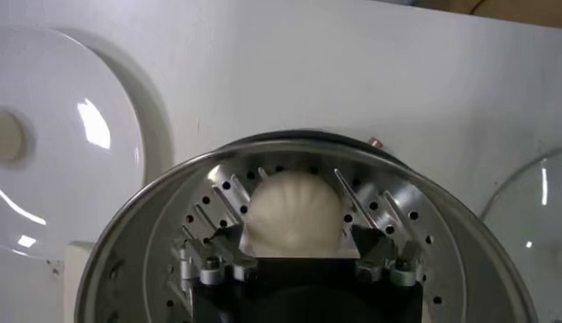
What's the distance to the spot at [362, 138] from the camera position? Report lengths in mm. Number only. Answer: 370
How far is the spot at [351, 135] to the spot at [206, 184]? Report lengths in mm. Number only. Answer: 206
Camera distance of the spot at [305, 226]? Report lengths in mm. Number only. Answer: 223
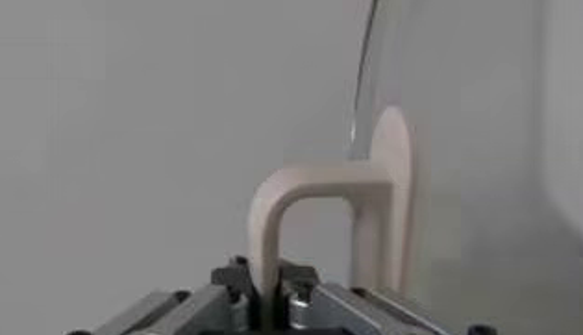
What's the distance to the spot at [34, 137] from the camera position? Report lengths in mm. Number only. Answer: 553
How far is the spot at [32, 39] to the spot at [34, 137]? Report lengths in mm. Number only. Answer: 92
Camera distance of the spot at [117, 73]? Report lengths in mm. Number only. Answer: 543
